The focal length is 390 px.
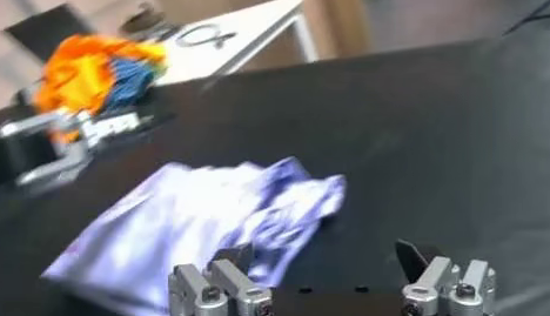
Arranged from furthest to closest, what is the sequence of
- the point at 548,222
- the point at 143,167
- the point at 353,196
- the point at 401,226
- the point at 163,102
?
the point at 163,102
the point at 143,167
the point at 353,196
the point at 401,226
the point at 548,222

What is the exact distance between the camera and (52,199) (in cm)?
68.7

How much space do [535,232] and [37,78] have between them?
11.756ft

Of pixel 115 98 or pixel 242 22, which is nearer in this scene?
pixel 115 98

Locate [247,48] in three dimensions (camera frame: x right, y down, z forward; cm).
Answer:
(-7.6, -30.7, 109.6)

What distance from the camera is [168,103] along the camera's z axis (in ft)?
2.805

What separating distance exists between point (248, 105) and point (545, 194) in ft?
1.568

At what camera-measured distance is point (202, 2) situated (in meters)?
2.490

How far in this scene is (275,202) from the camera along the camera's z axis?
1.212 feet

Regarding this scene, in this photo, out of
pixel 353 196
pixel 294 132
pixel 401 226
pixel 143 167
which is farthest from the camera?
pixel 143 167

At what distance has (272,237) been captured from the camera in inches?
13.51

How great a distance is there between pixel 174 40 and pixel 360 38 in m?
1.338

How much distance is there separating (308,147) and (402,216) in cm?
18.1

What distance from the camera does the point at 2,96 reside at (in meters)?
2.963

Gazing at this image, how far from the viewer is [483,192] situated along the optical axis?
1.030 feet

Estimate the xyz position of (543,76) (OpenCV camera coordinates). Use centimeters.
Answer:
(29.8, -9.0, 40.3)

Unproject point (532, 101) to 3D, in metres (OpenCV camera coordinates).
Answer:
(0.268, -0.059, 0.379)

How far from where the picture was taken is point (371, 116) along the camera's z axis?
0.480 metres

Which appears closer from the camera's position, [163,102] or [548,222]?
[548,222]

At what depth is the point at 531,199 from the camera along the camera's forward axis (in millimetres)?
289

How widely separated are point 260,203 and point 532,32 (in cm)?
43.2

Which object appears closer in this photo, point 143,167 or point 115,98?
point 143,167

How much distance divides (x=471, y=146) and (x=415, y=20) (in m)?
3.077
